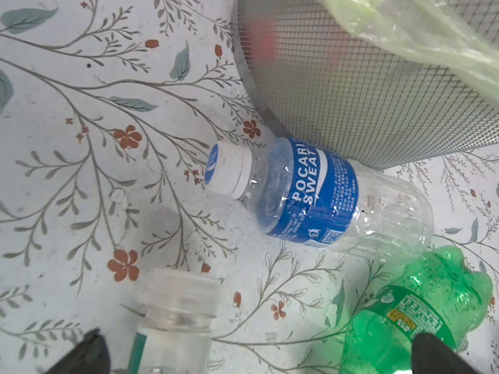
Q: To guide a person at the camera from the Pocari Sweat bottle near (307,195) to the green bottle near (403,346), do I say go left or right?
A: Right.
Q: Does the left half of the photo contain more or less of the green bottle near (403,346) than the right half?
A: Less.
